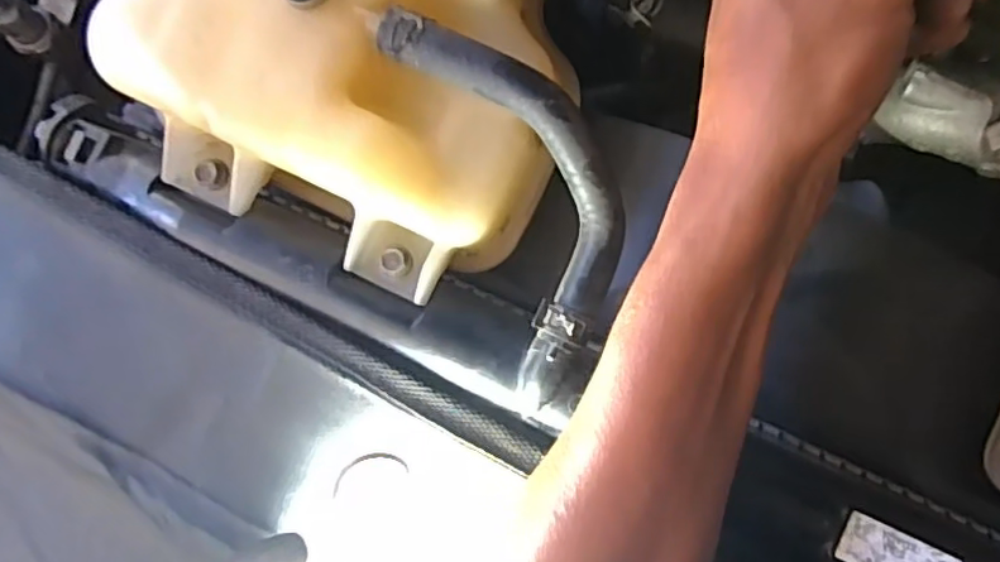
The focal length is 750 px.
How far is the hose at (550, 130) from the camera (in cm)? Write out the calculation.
Edges: (392, 9), (597, 317)
Real size ≈ 14.4 cm
Size in pixels = √((597 - 392)² + (317 - 9)²) = 370 px
Depth = focal length · real size / size in pixels = 750 · 14.4 / 370 = 29.2 cm
